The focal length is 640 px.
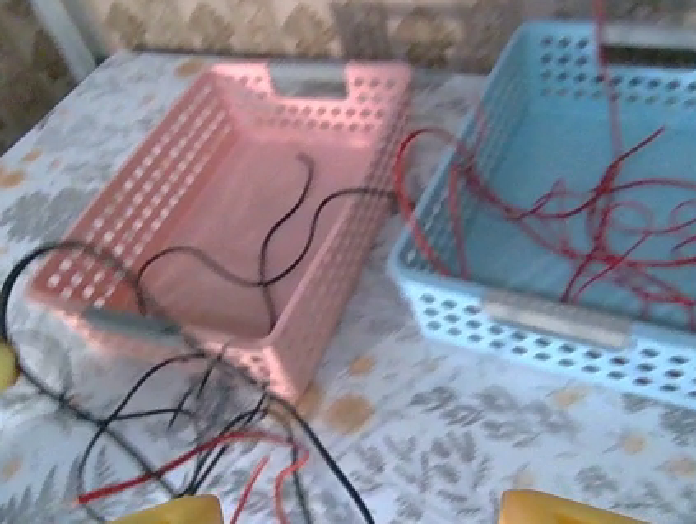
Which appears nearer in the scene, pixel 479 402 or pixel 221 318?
pixel 479 402

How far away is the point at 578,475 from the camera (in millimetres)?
367

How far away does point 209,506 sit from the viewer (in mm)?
85

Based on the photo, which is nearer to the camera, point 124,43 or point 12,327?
point 12,327

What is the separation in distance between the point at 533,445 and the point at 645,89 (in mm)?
320

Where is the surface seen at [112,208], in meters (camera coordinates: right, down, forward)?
(-0.190, -0.043, 0.522)

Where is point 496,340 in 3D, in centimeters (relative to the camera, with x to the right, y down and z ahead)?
(9.4, 5.0, 40.7)

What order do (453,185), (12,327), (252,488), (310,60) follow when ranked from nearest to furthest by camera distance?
(252,488)
(453,185)
(12,327)
(310,60)

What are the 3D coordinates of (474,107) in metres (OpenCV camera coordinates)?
(0.094, -0.114, 0.478)

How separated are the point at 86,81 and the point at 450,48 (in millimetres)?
470

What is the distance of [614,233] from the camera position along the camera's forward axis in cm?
47.4

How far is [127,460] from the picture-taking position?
0.442 meters

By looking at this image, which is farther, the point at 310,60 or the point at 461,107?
the point at 310,60

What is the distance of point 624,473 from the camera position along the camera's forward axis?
1.189 feet

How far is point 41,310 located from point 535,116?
0.470m

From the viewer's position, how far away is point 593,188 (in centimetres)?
50.7

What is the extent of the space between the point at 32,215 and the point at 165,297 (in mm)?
228

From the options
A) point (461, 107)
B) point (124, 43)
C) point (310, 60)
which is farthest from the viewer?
point (124, 43)

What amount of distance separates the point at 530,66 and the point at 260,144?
0.871 ft

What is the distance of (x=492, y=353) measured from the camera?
423mm

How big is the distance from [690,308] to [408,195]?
23.8cm

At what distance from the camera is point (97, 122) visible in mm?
756

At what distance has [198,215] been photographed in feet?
1.949
